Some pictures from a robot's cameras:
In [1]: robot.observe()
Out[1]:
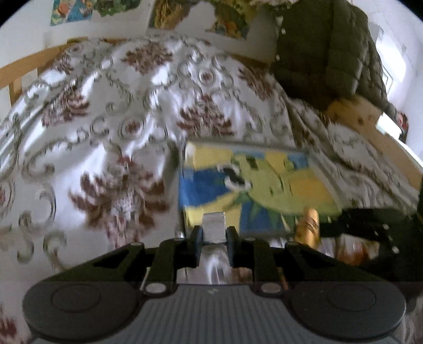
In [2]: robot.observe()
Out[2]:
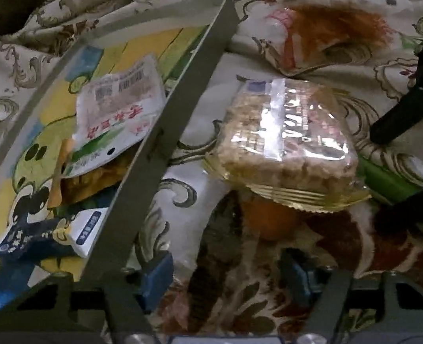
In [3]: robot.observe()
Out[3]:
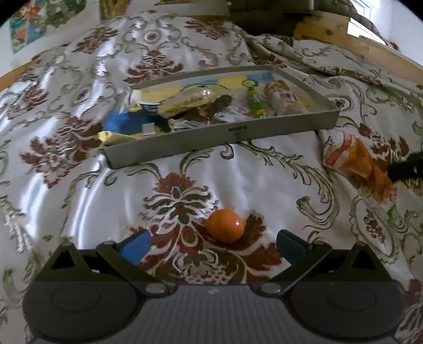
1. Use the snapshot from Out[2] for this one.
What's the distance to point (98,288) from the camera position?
It's roughly 0.085 m from the lens.
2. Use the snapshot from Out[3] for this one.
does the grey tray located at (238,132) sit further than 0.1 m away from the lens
Yes.
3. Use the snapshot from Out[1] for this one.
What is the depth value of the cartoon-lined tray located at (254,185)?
Close to 0.398 m.
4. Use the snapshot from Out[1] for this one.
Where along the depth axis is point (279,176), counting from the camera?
About 0.439 m.
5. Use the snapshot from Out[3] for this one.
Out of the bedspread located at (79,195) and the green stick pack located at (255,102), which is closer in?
The bedspread, I think.
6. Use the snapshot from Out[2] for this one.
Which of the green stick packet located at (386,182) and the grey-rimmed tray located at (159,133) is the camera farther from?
The grey-rimmed tray is further.
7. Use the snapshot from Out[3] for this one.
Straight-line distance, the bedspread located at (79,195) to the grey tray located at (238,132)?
My estimate is 0.196 m.
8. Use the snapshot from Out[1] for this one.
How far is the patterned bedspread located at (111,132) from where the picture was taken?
Looks like 0.360 m.
